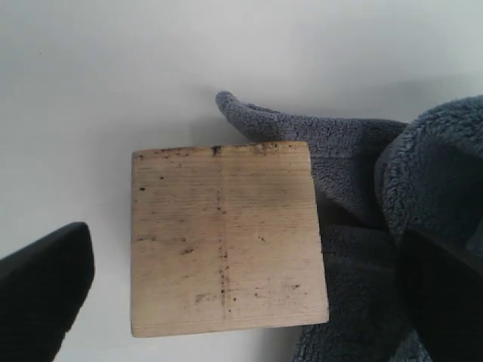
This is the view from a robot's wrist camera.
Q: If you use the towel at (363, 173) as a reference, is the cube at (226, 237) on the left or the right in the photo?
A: Left
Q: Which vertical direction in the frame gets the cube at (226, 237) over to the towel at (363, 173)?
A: Up
